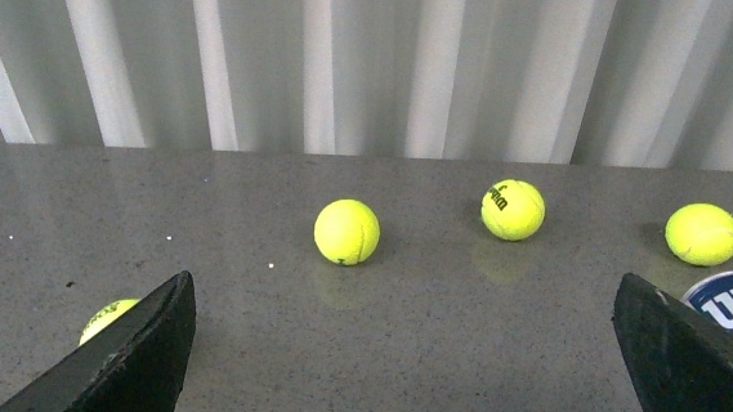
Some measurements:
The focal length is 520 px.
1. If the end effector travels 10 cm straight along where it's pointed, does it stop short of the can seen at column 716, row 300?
yep
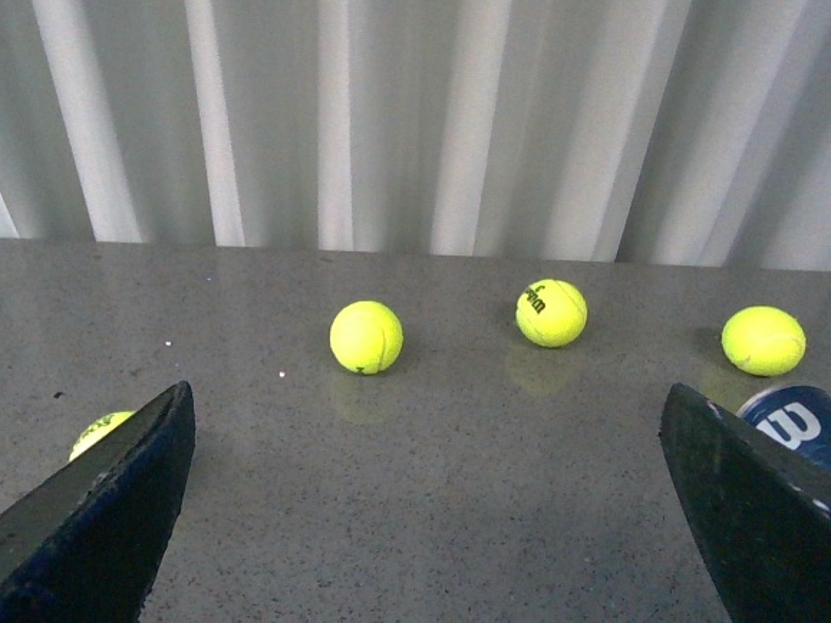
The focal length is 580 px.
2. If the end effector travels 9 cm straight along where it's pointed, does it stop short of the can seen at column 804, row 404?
yep
